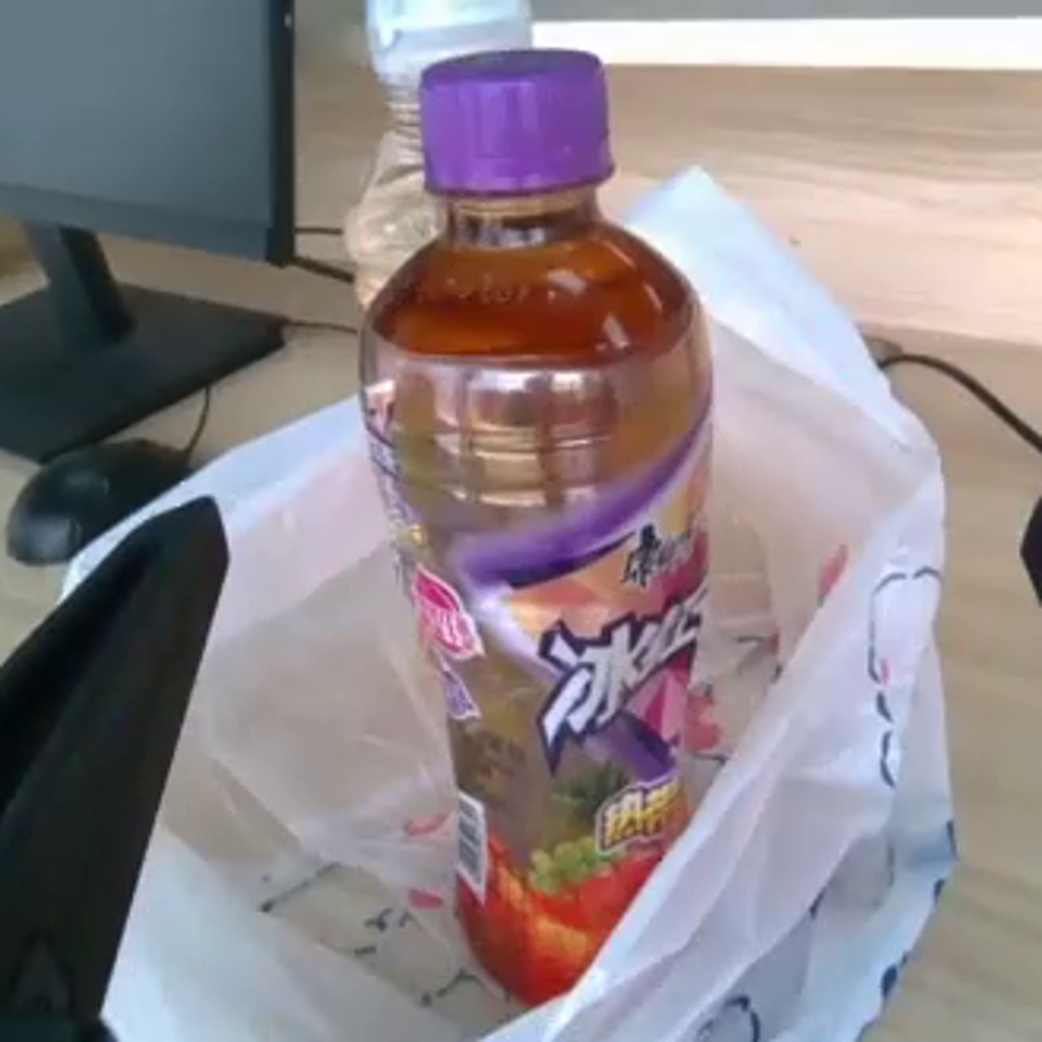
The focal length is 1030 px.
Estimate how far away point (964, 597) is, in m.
0.385
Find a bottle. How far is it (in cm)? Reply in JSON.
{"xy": [536, 334], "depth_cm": 15.2}
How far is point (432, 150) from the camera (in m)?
0.148
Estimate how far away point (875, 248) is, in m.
0.561
